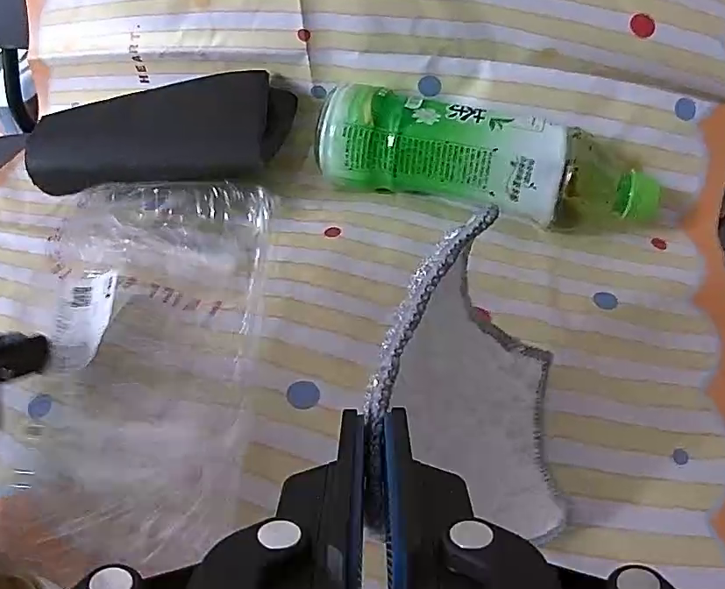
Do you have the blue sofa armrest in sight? nope
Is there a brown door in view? nope
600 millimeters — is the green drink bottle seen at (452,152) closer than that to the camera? yep
